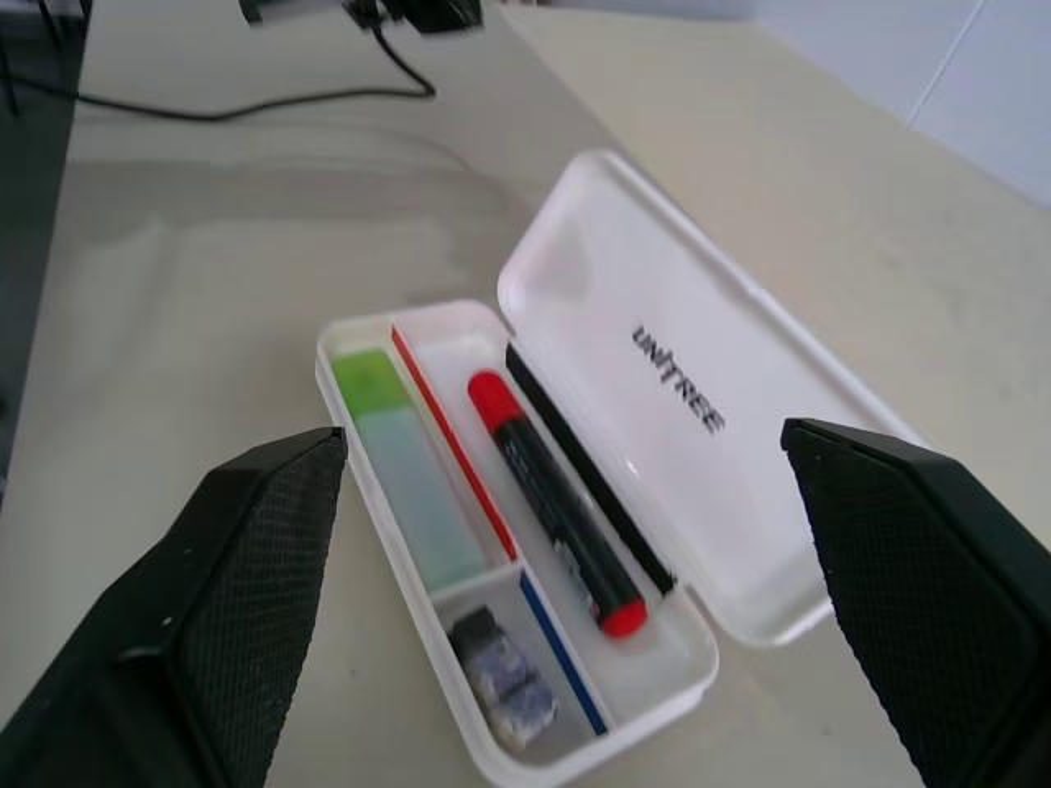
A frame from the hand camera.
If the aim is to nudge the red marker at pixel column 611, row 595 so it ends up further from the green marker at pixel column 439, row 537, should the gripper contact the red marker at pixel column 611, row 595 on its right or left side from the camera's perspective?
left

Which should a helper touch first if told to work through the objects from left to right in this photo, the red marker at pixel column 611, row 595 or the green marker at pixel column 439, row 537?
the green marker

